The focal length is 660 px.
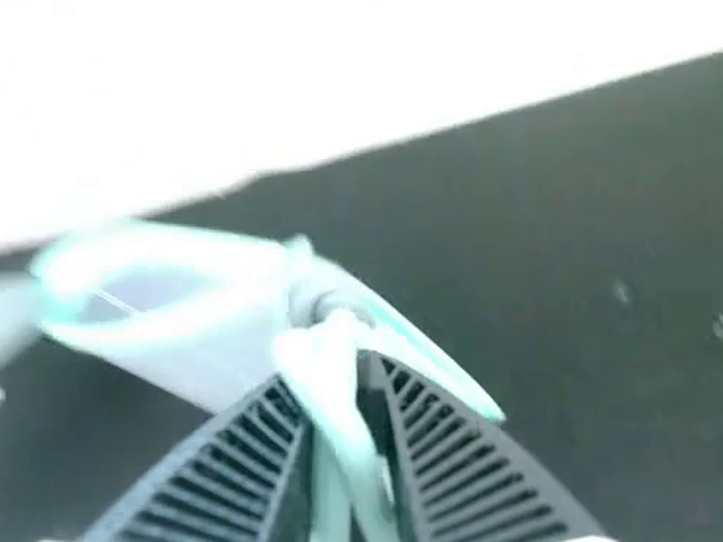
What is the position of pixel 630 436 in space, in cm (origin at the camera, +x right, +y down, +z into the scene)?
(13.8, 8.5, 33.5)

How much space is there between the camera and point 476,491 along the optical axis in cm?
9.3

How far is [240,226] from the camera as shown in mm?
542

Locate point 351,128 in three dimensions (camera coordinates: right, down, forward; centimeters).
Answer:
(-0.8, -11.8, 54.9)

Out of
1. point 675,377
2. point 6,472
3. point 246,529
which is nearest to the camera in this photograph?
point 246,529

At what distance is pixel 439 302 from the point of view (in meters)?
0.425

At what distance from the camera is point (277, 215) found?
53.1 centimetres

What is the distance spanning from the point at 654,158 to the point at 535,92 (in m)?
0.110

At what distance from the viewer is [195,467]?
99mm

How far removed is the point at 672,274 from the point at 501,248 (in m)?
0.104

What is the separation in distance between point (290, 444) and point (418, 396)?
23 millimetres

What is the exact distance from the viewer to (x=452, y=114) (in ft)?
1.669

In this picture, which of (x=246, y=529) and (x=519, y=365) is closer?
(x=246, y=529)

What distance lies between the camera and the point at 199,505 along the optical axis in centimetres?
9.2

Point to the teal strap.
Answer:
(330, 500)

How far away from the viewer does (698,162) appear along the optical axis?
39.8 centimetres

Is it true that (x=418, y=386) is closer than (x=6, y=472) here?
Yes

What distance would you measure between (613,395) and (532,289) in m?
0.082
